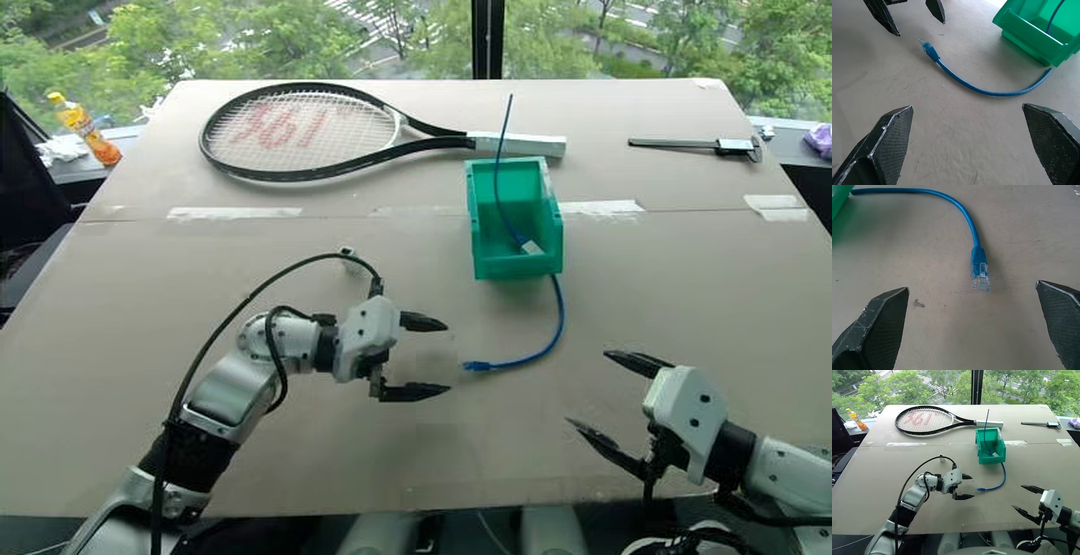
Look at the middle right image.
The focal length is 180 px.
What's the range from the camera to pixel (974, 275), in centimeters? 13.0 centimeters.
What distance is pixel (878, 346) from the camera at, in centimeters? 6.5 centimeters.
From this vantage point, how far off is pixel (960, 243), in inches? 6.2 inches.
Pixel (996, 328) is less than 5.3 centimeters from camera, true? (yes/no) No.
